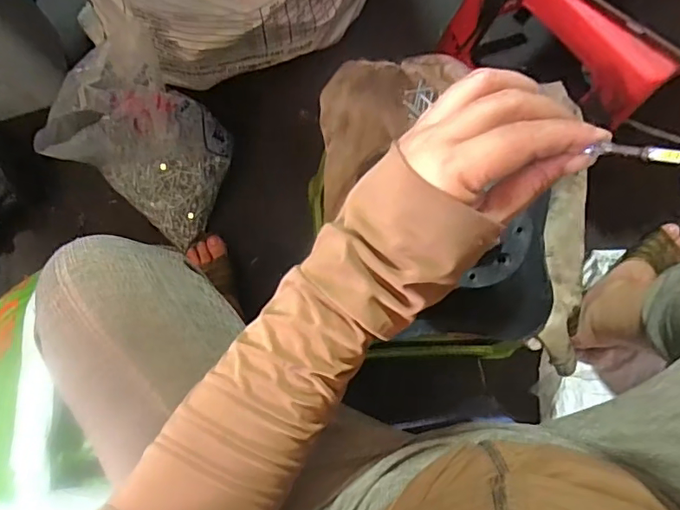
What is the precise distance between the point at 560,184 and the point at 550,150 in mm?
315

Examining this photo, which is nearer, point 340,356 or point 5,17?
point 340,356

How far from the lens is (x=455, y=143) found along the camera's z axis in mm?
256

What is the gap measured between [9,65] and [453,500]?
727mm

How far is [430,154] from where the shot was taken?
255 millimetres

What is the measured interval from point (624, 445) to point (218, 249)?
55.5 cm

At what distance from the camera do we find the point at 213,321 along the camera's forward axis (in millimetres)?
359

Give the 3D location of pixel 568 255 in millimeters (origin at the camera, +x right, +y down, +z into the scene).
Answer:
(214, 6, 548)

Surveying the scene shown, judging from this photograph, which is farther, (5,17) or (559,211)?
(5,17)

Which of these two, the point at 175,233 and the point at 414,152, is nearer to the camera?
the point at 414,152

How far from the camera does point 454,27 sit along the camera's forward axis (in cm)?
76.4

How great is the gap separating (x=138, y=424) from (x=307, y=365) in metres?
0.133

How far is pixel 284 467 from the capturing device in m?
0.280

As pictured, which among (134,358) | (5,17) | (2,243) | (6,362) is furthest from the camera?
(2,243)

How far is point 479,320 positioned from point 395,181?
1.004 ft

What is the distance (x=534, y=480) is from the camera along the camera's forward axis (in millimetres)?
303

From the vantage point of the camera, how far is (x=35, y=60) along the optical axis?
2.260 feet

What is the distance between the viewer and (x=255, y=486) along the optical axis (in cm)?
27.3

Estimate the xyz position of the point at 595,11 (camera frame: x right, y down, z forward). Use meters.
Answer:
(0.248, -0.238, 0.608)

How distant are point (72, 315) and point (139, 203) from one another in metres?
0.454

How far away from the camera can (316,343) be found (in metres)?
0.270

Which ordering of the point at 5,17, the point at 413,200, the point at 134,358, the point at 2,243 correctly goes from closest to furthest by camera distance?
the point at 413,200
the point at 134,358
the point at 5,17
the point at 2,243

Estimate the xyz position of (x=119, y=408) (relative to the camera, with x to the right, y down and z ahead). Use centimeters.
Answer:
(-14.3, 10.0, 31.1)
